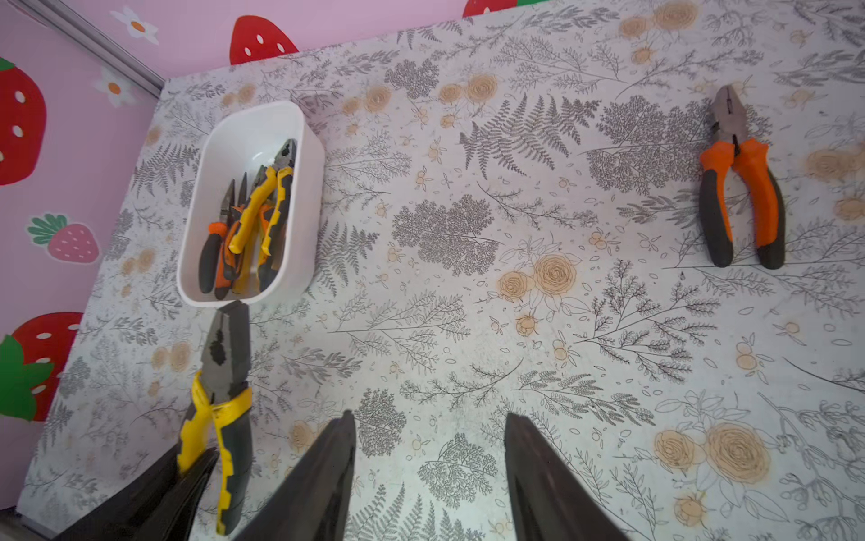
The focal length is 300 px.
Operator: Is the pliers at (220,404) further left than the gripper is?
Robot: yep
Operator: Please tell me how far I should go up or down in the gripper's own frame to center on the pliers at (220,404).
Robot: down 6.8 cm
